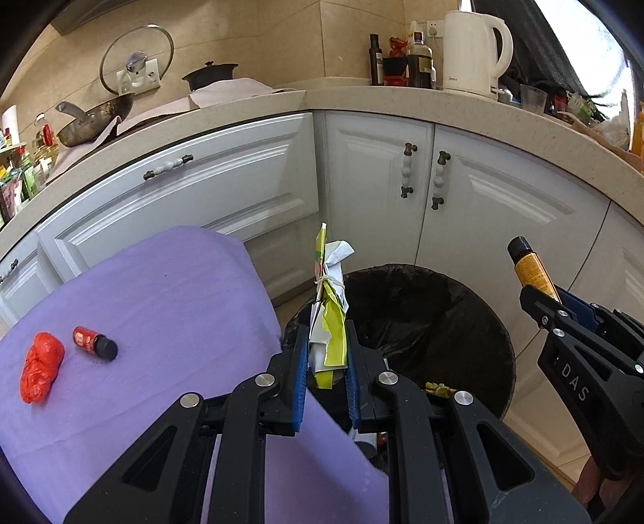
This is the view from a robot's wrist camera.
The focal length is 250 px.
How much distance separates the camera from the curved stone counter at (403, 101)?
approximately 14.3 inches

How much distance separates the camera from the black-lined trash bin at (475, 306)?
approximately 11.3 inches

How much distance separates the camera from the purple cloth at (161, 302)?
approximately 8.3 inches

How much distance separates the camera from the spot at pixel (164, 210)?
approximately 18.6 inches

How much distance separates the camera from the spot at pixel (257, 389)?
approximately 2.8 inches

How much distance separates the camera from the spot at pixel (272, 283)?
approximately 35.0 inches

